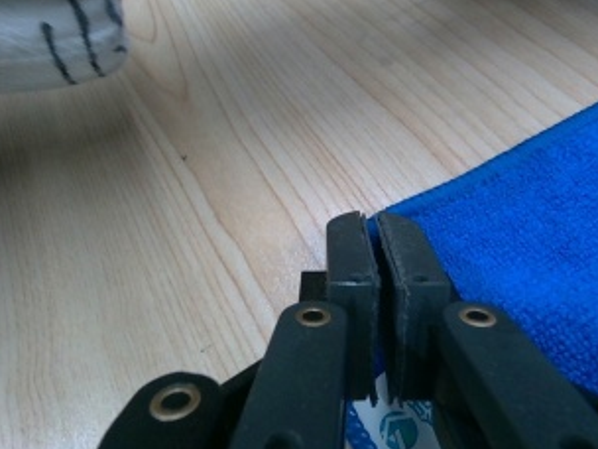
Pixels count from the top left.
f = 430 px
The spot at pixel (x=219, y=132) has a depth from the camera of 5.9in.
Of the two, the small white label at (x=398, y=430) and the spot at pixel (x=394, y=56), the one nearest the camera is the small white label at (x=398, y=430).
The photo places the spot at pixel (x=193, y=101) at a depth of 6.3in.
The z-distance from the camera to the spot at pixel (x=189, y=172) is 5.6in.
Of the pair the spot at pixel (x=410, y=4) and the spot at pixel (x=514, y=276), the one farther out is the spot at pixel (x=410, y=4).
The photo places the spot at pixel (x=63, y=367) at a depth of 4.6in.
